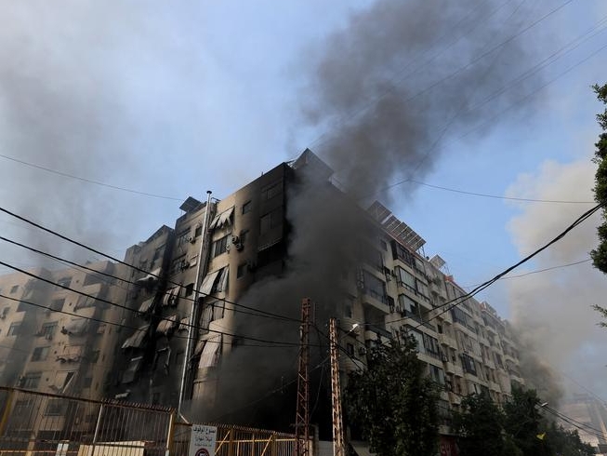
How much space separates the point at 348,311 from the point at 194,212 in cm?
1863

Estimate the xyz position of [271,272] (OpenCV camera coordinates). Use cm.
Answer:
(-220, 307, 2627)

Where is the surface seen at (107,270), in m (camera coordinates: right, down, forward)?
(-24.54, 5.36, 46.94)

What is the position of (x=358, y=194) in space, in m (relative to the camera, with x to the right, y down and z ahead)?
(3.68, -2.19, 26.71)

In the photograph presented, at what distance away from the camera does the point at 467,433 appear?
95.4 ft

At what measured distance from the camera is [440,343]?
3773 centimetres

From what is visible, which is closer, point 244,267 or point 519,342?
point 244,267

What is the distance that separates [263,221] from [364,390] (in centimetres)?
1409

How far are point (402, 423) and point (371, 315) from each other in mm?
12285

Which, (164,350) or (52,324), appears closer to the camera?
(164,350)

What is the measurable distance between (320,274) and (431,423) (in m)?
10.7

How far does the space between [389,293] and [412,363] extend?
46.2ft

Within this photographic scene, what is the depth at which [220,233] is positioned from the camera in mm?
32736

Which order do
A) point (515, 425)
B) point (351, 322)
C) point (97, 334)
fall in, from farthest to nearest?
point (97, 334) → point (515, 425) → point (351, 322)

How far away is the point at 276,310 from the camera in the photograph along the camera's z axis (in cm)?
2405

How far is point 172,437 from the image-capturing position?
8.32 meters

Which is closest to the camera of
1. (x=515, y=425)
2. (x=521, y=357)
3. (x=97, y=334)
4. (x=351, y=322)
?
(x=351, y=322)

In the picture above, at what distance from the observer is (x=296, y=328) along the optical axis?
23.7 metres

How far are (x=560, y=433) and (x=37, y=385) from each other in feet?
196

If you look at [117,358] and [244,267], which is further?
[117,358]

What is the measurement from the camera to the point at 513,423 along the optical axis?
33.0 meters

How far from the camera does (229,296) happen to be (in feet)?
90.8

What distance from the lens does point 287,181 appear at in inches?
1162
